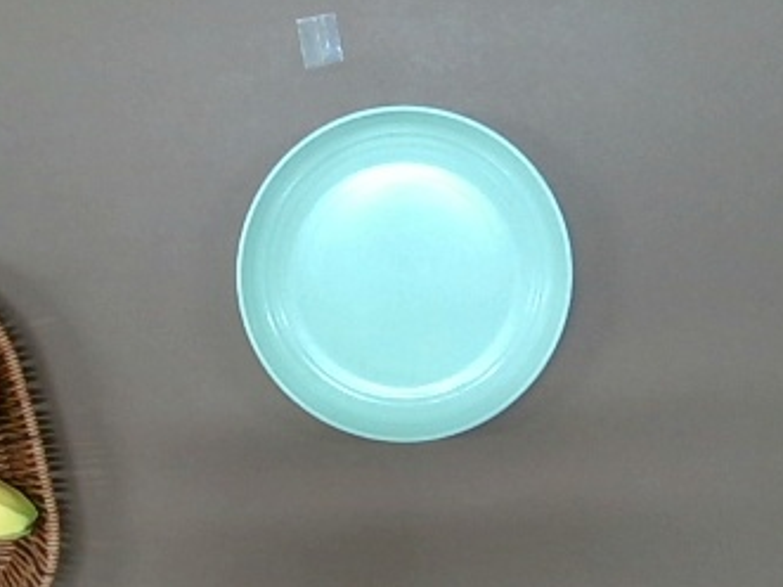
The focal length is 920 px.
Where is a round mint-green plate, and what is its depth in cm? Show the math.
Pixel: (405, 244)
Opposite edges: (237, 274), (571, 274)
Size in the image = 571 - 237 = 334 px
Actual size ≈ 19.6 cm
Distance = focal length × actual size / size in the image = 920 × 19.6 / 334 = 54.0 cm
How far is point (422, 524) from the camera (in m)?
0.583
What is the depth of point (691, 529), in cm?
56.4
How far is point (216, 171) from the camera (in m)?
0.568
